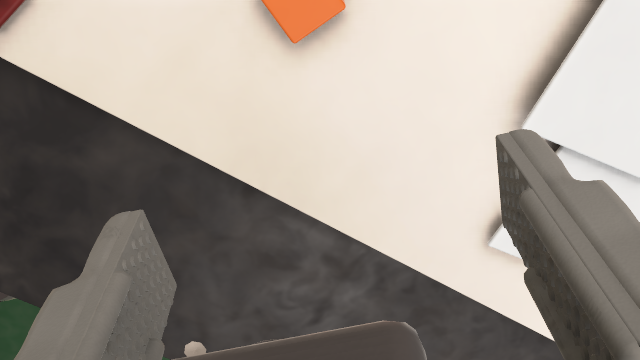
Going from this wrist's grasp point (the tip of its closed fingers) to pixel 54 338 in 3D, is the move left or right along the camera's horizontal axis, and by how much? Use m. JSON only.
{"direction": "left", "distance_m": 0.054}

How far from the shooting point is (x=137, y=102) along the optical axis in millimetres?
373

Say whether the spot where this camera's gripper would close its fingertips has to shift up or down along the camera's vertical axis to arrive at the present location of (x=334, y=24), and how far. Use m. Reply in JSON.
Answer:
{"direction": "up", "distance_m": 0.105}

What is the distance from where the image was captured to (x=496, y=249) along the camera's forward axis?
1.440 feet

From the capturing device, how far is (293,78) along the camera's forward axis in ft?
1.204

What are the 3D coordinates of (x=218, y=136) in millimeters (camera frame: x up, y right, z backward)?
(29, -69, -386)

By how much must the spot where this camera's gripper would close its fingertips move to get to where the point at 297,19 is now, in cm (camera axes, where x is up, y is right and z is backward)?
(10.2, -1.4, -17.3)

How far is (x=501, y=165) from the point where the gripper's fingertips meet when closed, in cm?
4.8

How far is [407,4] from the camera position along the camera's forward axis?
13.60 inches

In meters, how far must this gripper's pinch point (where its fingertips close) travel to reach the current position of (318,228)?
0.288

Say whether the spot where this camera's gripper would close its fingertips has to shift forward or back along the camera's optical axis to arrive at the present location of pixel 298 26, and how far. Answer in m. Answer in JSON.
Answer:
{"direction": "forward", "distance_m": 0.175}

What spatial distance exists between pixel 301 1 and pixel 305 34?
0.063 feet

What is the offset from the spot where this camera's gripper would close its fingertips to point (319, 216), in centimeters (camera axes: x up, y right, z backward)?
(-1.7, -0.2, -26.2)

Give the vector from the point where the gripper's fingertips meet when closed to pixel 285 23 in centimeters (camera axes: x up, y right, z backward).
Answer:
(10.0, -2.1, -17.4)

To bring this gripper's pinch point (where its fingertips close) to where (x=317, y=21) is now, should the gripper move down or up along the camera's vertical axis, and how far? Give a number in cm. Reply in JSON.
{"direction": "up", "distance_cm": 10.2}

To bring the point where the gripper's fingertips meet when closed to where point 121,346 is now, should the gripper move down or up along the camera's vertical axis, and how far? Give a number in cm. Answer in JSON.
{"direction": "down", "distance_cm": 2.7}

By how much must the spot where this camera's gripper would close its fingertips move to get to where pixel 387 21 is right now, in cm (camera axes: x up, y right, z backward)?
(10.7, 4.0, -19.2)

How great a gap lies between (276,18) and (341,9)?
0.038 m

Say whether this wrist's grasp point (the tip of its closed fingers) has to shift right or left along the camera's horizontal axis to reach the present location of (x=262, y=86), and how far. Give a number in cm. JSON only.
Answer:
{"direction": "left", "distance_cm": 3.9}

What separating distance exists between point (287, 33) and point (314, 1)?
0.024 m
